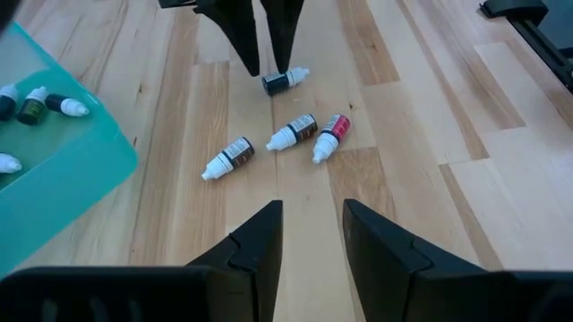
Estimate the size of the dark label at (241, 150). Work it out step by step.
Real size: about 2.2 cm
Edges: (229, 160), (250, 144)
Size in pixels = sqrt((250 - 229)^2 + (160 - 144)^2) = 26 px
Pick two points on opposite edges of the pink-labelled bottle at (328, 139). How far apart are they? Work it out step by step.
Real size: about 5.0 cm
Edges: (313, 162), (345, 116)
Size in pixels = sqrt((345 - 313)^2 + (162 - 116)^2) = 56 px
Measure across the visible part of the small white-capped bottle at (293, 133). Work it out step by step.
Real size: about 4.8 cm
Edges: (268, 150), (315, 120)
Size in pixels = sqrt((315 - 268)^2 + (150 - 120)^2) = 56 px
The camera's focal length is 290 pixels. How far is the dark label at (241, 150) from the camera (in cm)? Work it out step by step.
Distance from the camera = focal length * real size / size in pixels = 290 * 2.2 / 26 = 24.5 cm
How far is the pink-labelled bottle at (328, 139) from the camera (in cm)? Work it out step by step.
Distance from the camera = focal length * real size / size in pixels = 290 * 5.0 / 56 = 25.9 cm
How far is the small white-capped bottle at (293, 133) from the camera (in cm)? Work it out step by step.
Distance from the camera = focal length * real size / size in pixels = 290 * 4.8 / 56 = 24.9 cm
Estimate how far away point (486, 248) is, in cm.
20.0
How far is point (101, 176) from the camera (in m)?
0.239
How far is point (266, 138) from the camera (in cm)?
27.1
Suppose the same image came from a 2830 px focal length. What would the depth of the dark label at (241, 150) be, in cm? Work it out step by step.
Distance from the camera = focal length * real size / size in pixels = 2830 * 2.2 / 26 = 239.5 cm
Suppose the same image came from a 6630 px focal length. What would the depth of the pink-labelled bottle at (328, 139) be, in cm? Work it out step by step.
Distance from the camera = focal length * real size / size in pixels = 6630 * 5.0 / 56 = 592.0 cm
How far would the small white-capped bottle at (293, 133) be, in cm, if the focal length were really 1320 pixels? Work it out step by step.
Distance from the camera = focal length * real size / size in pixels = 1320 * 4.8 / 56 = 113.1 cm
